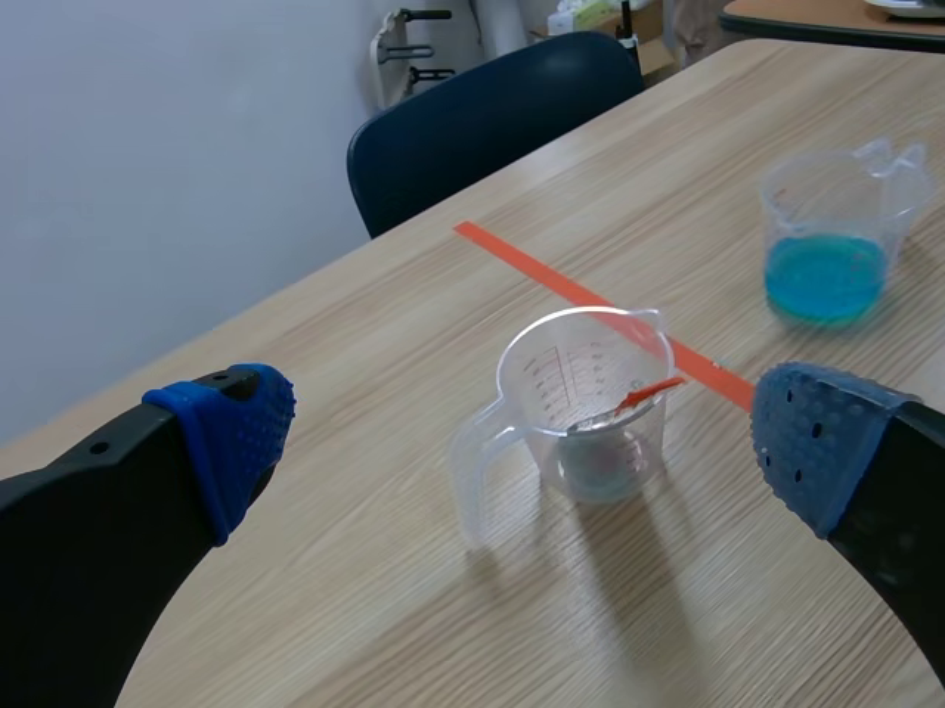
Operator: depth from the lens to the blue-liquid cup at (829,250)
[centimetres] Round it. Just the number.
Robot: 36
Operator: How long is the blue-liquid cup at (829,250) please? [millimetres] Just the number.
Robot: 115
